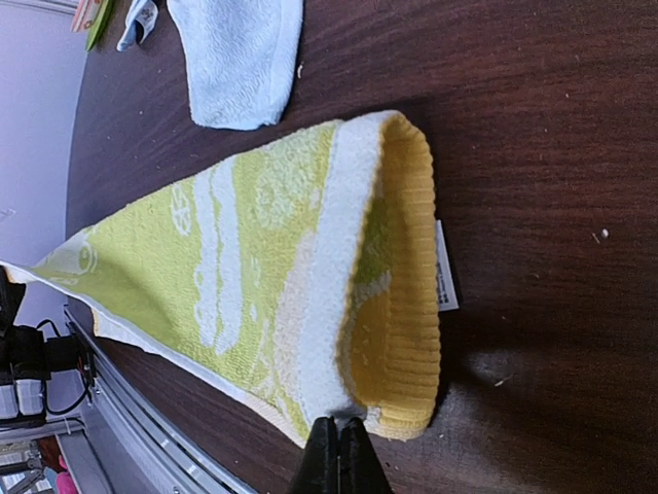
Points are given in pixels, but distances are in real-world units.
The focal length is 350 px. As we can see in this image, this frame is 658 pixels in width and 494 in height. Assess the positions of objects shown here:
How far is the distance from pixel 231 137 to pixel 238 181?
0.044 m

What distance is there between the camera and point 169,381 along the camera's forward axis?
251 millimetres

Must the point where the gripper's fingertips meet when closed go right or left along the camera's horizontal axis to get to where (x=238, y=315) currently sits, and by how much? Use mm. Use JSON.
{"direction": "left", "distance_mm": 51}

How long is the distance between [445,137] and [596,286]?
69 millimetres

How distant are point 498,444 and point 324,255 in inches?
3.50

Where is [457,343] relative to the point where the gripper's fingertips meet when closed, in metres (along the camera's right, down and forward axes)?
(0.040, -0.021, 0.018)

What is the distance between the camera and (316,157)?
0.384 ft

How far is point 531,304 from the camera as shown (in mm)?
95

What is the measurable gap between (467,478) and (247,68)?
8.26 inches

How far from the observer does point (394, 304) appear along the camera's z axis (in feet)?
0.378

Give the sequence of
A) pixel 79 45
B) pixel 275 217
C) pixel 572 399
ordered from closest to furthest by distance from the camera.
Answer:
pixel 572 399 < pixel 275 217 < pixel 79 45

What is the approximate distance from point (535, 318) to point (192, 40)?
27.6 centimetres

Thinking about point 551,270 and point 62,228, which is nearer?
point 551,270

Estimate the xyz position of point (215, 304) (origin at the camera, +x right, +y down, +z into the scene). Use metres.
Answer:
(-0.066, 0.033, 0.185)

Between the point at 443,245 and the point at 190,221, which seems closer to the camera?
the point at 443,245

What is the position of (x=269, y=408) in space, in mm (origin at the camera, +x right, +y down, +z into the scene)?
(-31, 80, 156)

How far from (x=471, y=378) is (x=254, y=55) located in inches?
7.01

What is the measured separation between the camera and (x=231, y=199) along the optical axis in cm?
16.5

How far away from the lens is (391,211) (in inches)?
4.48

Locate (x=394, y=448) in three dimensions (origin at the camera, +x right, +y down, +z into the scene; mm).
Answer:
(24, 82, 124)

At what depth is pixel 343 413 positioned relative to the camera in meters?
0.089

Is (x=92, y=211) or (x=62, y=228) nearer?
(x=92, y=211)

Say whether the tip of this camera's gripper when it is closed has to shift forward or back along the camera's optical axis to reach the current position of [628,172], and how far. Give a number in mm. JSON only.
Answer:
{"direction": "back", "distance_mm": 18}

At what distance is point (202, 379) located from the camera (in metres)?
0.214

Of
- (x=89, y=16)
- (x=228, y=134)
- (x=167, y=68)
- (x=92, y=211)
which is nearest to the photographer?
(x=228, y=134)

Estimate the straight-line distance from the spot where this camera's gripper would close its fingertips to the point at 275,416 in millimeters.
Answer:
74

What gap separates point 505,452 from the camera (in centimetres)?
9.6
